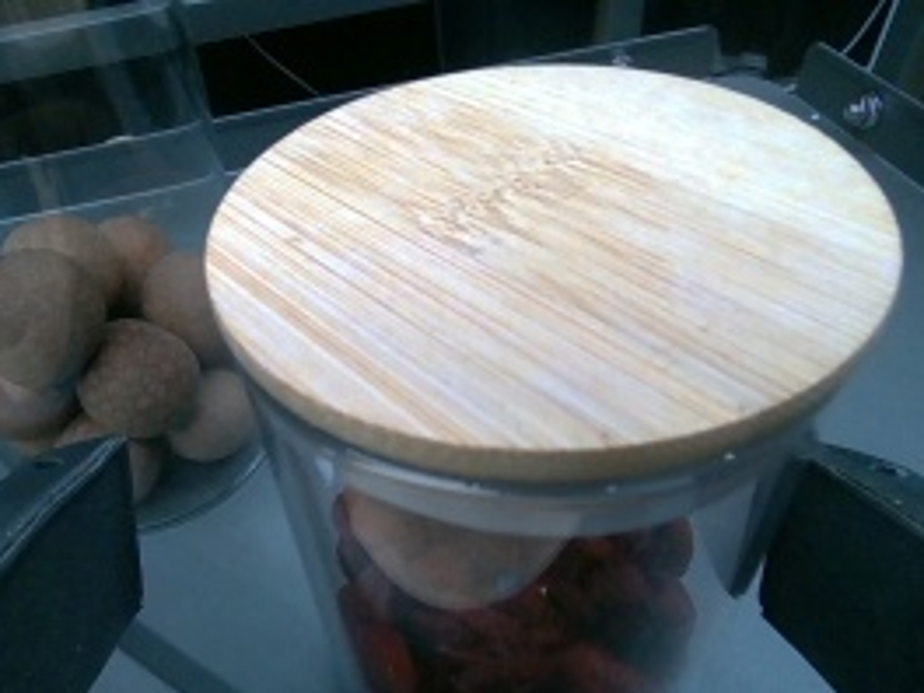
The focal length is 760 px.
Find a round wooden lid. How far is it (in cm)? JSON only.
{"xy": [551, 264], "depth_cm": 7.0}
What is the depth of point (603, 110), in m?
0.088
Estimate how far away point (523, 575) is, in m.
0.070
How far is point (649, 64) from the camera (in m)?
0.262
